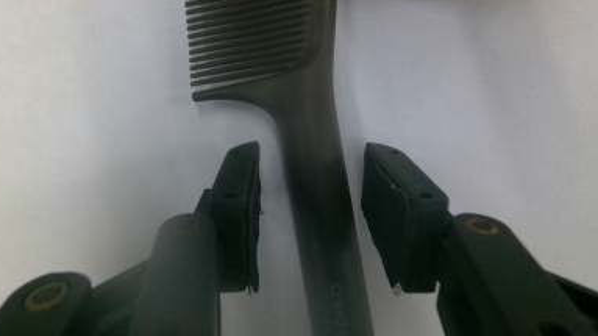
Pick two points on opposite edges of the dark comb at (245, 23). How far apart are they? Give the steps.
Physical size ≈ 4.0 cm
Opposite edges: (188, 23), (311, 23)
Size in the image = 311 - 188 = 123 px
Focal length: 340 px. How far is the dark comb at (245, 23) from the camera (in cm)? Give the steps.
Depth = focal length * physical size / size in the image = 340 * 4.0 / 123 = 11.1 cm
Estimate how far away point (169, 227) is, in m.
0.068
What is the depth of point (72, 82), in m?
0.119
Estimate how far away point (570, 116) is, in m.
0.109
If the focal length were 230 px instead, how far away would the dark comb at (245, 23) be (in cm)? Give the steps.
Depth = focal length * physical size / size in the image = 230 * 4.0 / 123 = 7.5 cm
